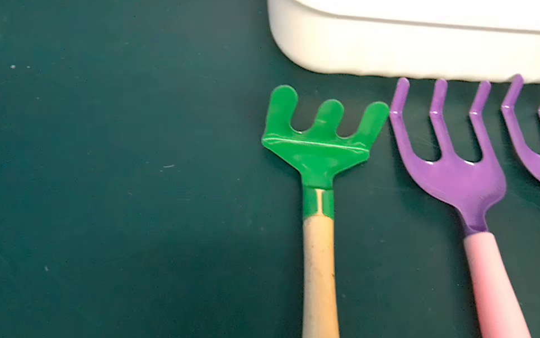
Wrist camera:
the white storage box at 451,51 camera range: 224 mm
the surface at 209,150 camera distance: 236 mm
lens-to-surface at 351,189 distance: 227 mm
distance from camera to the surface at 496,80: 251 mm
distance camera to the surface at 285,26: 229 mm
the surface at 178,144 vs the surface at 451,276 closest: The surface at 451,276
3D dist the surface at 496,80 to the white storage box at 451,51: 55 mm
